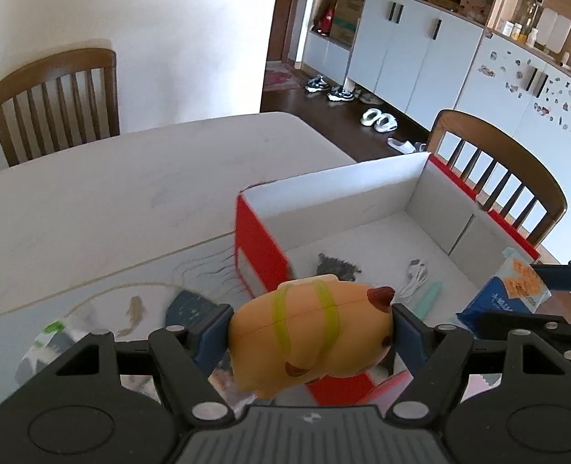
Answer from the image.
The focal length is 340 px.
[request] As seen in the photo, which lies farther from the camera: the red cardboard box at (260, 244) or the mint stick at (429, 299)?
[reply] The mint stick is deeper.
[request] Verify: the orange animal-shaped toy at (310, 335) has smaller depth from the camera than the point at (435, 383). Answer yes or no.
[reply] no
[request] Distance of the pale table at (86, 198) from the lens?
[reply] About 42.8 centimetres.
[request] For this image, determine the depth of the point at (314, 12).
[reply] The depth is 250.4 centimetres.
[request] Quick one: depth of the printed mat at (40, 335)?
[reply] The depth is 23.9 centimetres.
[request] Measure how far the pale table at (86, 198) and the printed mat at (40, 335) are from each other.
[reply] Roughly 24.3 centimetres.
